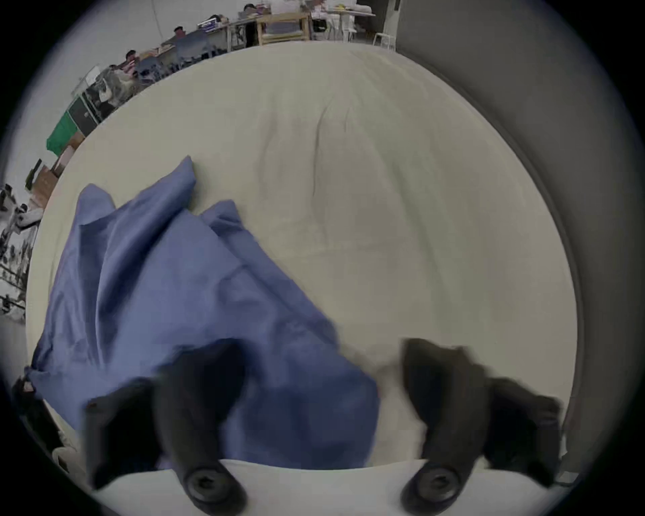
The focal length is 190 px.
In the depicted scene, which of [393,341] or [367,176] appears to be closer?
[393,341]

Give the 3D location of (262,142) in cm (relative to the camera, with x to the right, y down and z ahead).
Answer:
(-5.5, -10.6, 15.0)

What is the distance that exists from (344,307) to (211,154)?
17.9cm

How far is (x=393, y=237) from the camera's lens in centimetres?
12.6

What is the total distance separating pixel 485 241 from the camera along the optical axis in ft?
0.424

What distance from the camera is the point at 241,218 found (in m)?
0.127

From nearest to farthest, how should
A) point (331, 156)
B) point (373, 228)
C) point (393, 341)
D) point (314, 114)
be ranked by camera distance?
point (393, 341), point (373, 228), point (331, 156), point (314, 114)

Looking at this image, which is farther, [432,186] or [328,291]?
[432,186]

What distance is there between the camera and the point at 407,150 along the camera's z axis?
159mm

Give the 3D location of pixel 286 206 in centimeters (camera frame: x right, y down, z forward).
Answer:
(-2.5, -3.6, 12.6)

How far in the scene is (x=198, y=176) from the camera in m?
0.136

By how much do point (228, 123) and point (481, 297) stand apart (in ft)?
1.006

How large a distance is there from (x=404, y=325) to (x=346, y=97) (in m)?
0.268

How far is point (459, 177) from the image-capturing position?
0.153m

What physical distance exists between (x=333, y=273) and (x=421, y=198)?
0.098 meters

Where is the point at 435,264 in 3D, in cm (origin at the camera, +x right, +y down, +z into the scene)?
(8.0, 0.5, 12.0)

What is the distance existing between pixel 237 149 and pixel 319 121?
9.1 cm

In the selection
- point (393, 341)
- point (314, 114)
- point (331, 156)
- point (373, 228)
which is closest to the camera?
point (393, 341)

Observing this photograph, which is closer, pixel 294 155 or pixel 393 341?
pixel 393 341

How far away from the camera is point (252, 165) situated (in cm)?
13.8

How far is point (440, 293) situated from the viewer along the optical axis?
11.4 cm

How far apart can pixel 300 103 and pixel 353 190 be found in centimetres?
15.4

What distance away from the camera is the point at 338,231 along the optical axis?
4.95 inches
